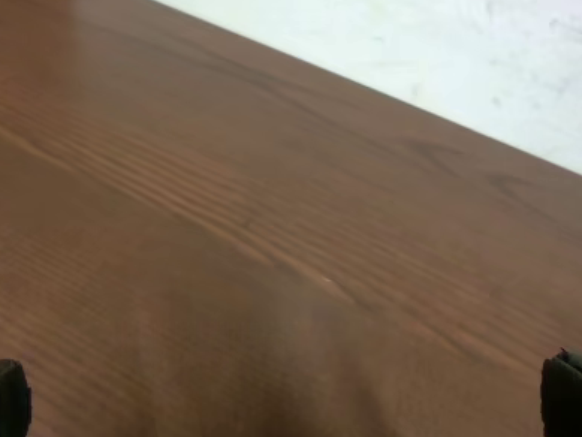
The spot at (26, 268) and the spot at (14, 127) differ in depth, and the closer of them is the spot at (26, 268).
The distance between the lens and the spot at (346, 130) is 50.3 centimetres.
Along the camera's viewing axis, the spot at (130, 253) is 30.9 centimetres out.
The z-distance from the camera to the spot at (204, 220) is 34.8 centimetres.
